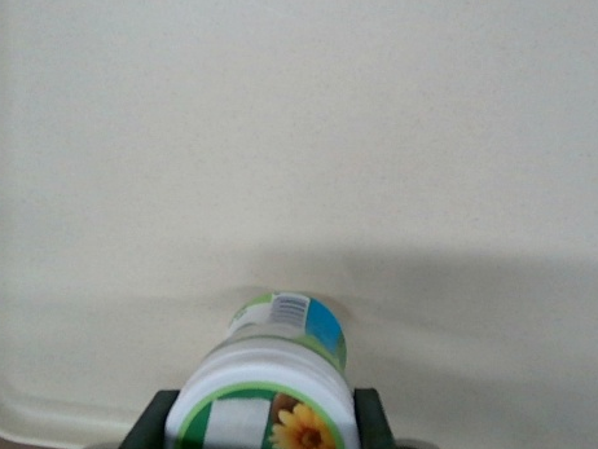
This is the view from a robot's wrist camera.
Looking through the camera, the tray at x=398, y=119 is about 8.3 in away.
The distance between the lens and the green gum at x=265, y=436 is 5.1 in.
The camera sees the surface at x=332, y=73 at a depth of 8.3 in.
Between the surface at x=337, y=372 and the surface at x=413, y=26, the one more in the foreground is the surface at x=337, y=372.
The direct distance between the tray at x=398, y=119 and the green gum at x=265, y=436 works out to 5.5 in.
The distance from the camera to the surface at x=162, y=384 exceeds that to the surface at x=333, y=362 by 3.5 in.
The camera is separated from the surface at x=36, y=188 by 9.1 in.
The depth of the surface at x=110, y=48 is 8.6 in.
